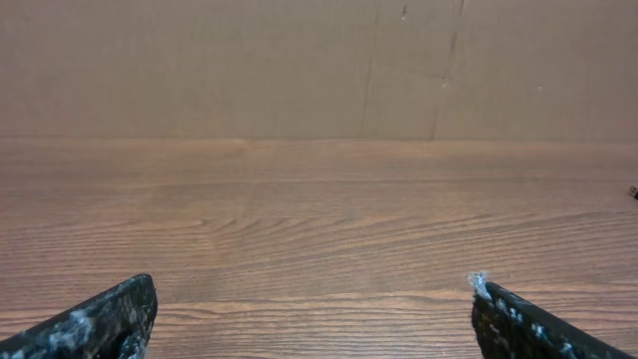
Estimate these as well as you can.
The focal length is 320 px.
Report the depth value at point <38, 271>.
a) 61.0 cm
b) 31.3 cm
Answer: b) 31.3 cm
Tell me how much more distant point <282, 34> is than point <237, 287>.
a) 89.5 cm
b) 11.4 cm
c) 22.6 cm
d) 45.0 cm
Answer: c) 22.6 cm
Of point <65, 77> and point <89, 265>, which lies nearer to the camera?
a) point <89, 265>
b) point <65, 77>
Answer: a) point <89, 265>
